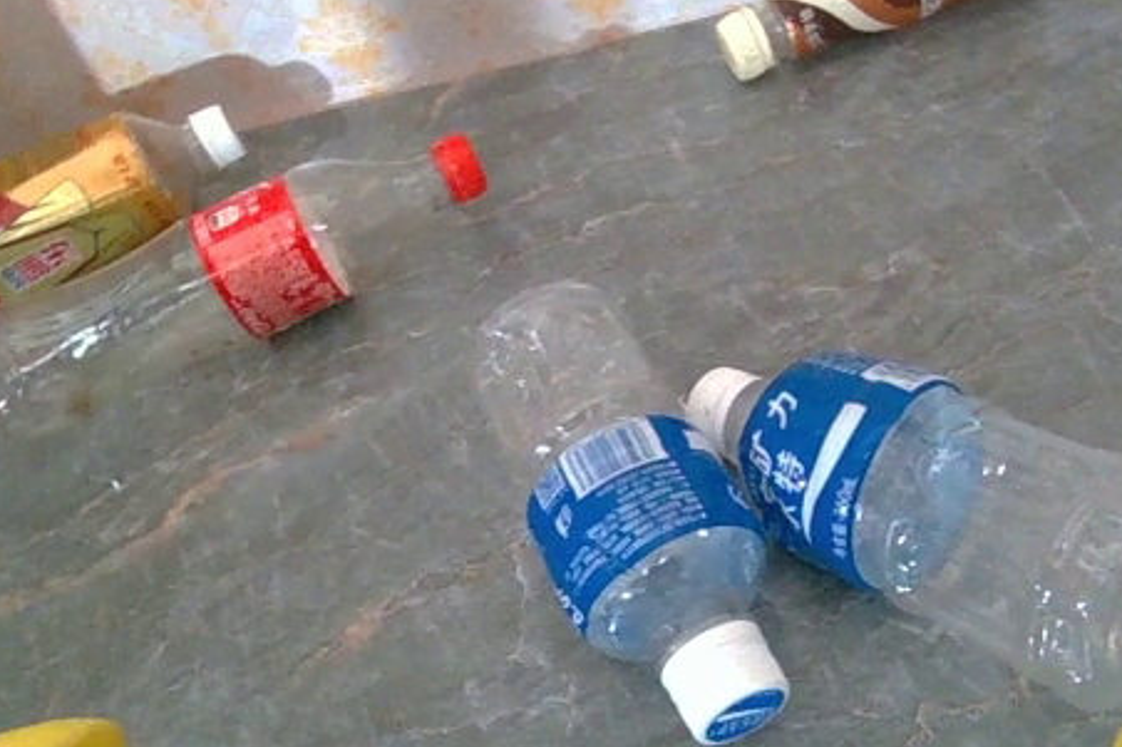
For my depth test, please say which of the red cap and the blue-labelled bottle at pixel <641, 522> is the farther object. red cap
How wide is the blue-labelled bottle at pixel <641, 522>, for grasping purposes? Give it in cm. Just the number. 6.0
